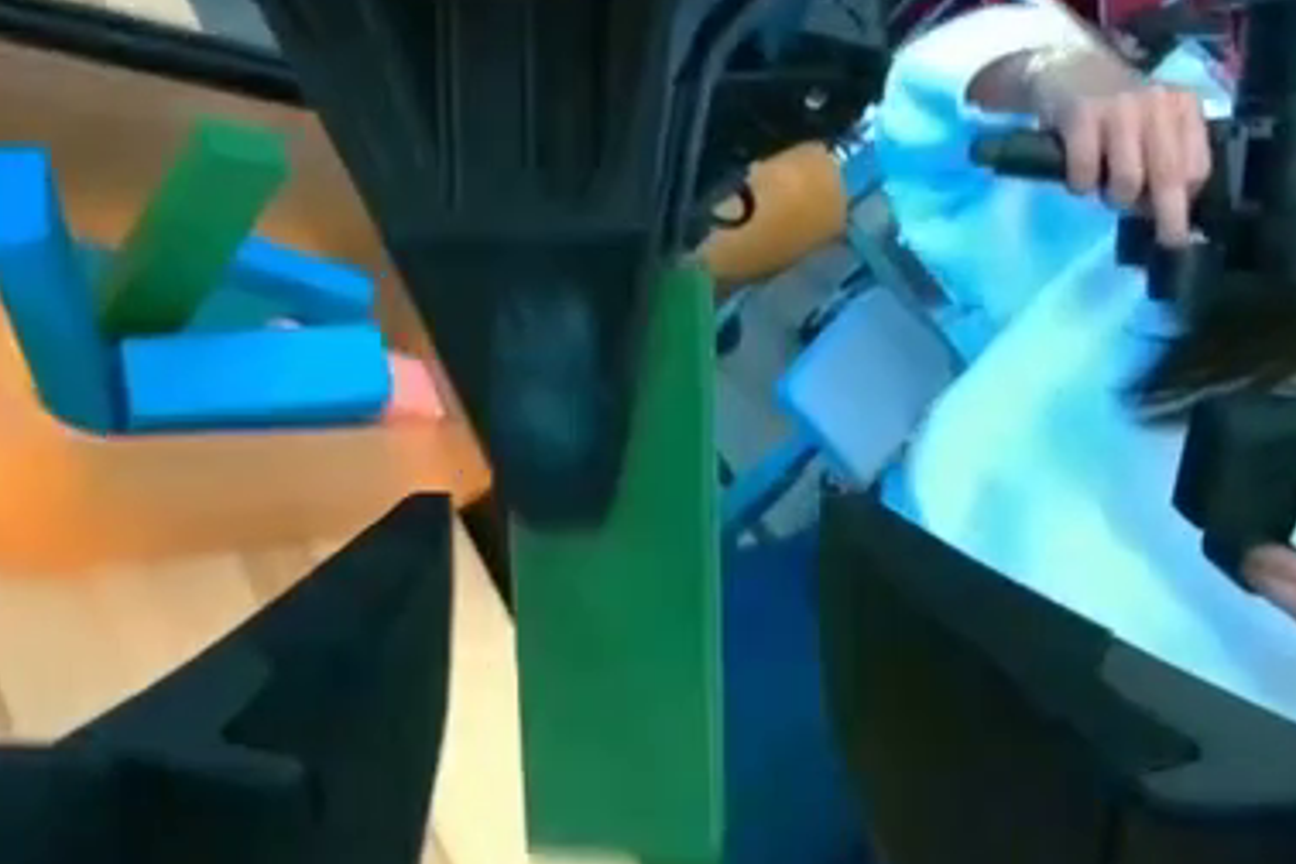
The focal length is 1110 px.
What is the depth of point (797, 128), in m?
0.578
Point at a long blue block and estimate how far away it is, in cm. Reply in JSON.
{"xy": [327, 293], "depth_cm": 37.6}
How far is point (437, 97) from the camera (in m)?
0.115
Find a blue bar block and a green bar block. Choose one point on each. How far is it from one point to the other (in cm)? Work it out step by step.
Blue bar block: pixel (265, 378), depth ≈ 30.5 cm
Green bar block: pixel (615, 584), depth ≈ 13.2 cm
Offset in the image plane ≈ 8.1 cm
Depth offset = 30.5 - 13.2 = 17.3 cm
Distance = √(offset in the image plane² + depth offset²) = √(8.1² + 17.3²) = 19.1 cm
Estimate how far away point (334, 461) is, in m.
0.292
